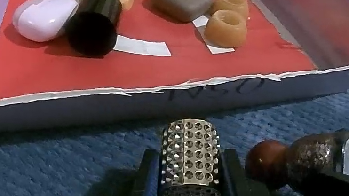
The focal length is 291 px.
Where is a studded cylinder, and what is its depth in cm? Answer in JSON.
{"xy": [191, 165], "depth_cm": 11.0}
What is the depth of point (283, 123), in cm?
19.8
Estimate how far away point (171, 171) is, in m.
0.108
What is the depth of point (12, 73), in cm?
16.9
